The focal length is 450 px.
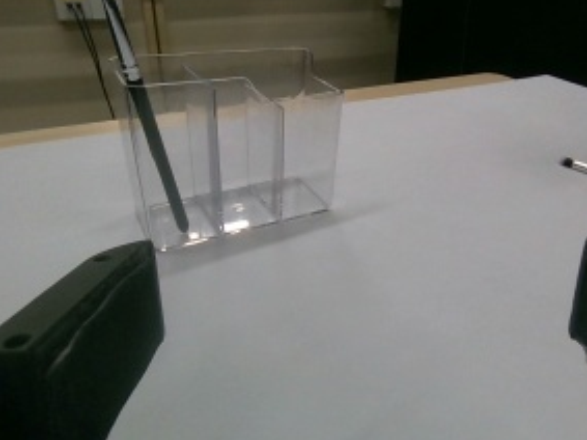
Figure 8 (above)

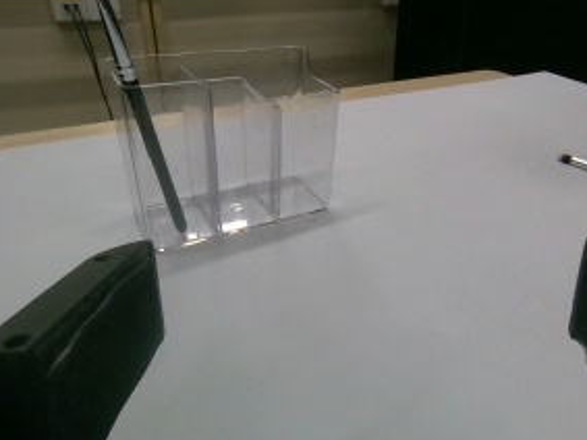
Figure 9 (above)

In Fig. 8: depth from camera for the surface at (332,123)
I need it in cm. 28.5cm
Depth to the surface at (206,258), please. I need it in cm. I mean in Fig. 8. 27.7cm
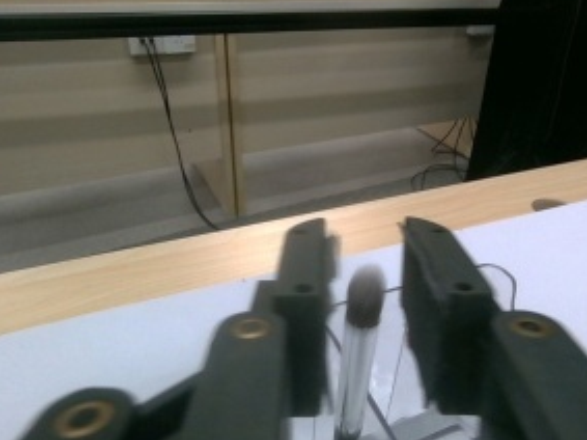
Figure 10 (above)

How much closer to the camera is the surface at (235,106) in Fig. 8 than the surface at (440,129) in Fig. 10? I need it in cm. 181.8cm
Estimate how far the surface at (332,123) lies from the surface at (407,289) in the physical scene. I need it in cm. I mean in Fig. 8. 11.3cm
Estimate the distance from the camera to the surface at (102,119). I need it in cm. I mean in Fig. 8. 146.3cm
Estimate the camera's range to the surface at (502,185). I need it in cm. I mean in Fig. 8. 36.8cm
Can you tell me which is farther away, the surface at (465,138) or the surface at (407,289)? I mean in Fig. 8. the surface at (465,138)
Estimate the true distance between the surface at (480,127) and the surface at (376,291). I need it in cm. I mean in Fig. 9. 30.3cm
